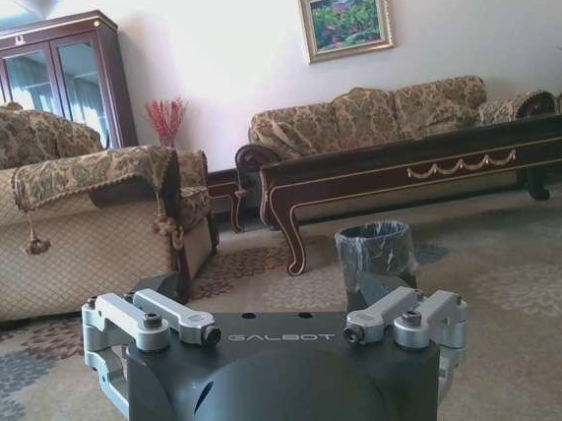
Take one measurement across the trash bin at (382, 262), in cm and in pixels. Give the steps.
Real span ≈ 20.7 cm
Edge pixels: (342, 270), (413, 256)
Span in pixels = √((413 - 342)² + (270 - 256)²) = 72 px
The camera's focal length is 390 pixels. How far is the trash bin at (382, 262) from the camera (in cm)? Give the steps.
Depth = focal length × real span / span in pixels = 390 × 20.7 / 72 = 112.1 cm
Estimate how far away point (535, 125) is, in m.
1.586
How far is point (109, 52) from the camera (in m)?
3.473
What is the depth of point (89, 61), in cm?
339.5
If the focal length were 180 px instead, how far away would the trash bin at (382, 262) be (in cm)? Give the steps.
Depth = focal length × real span / span in pixels = 180 × 20.7 / 72 = 51.8 cm
